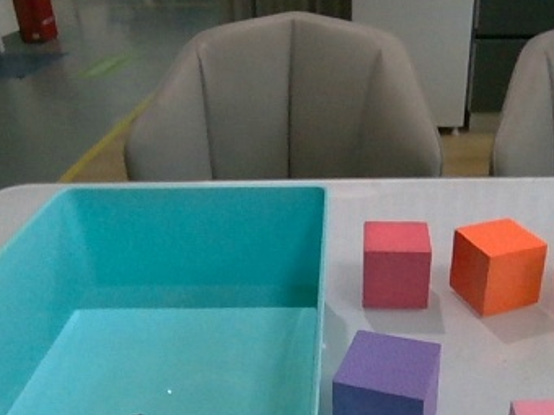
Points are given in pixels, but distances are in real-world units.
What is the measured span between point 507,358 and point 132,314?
328mm

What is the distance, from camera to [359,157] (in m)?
1.02

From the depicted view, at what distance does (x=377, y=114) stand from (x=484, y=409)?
612 mm

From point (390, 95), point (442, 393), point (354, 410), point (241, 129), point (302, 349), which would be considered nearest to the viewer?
point (354, 410)

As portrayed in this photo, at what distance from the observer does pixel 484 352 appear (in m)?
0.51

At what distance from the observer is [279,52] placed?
1079 millimetres

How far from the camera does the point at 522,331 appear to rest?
1.756 ft

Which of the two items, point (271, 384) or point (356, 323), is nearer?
point (271, 384)

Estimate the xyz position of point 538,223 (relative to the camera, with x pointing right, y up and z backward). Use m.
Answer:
(0.301, -0.018, -0.727)

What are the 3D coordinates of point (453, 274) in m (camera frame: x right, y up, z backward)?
(0.165, -0.062, -0.592)

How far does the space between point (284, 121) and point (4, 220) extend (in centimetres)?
46.4

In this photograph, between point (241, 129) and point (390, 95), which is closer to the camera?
point (390, 95)

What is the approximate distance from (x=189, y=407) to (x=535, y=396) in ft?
0.85

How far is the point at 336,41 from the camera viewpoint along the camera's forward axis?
1.05 meters

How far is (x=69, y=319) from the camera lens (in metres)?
0.58

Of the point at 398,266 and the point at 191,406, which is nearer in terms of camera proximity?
the point at 191,406

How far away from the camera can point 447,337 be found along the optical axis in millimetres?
535

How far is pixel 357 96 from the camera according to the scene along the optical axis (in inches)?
40.00

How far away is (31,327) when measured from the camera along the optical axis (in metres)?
0.52

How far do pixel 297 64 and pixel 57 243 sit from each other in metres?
0.60

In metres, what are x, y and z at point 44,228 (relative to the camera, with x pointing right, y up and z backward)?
(-0.190, -0.019, -0.555)

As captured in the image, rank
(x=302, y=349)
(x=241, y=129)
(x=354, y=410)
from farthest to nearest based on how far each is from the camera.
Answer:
(x=241, y=129) → (x=302, y=349) → (x=354, y=410)

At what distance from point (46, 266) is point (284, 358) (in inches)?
8.31
